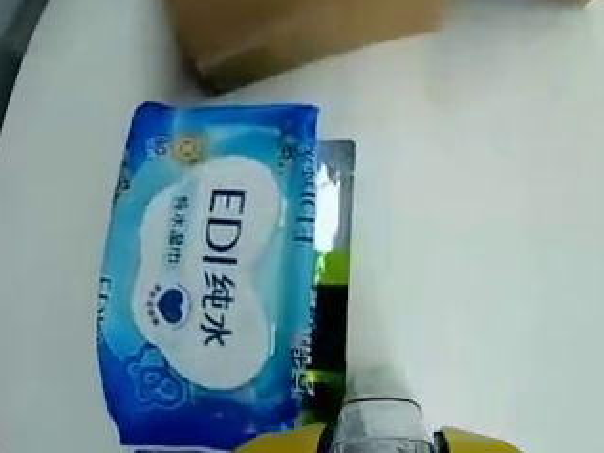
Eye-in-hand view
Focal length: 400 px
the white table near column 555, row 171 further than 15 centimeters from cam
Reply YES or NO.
YES.
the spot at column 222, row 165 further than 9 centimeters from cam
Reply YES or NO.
YES.
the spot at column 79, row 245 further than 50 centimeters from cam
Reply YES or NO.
NO.
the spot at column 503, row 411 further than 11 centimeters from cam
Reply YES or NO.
YES.
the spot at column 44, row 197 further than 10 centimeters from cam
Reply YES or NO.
YES.
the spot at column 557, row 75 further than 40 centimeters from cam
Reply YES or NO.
NO.
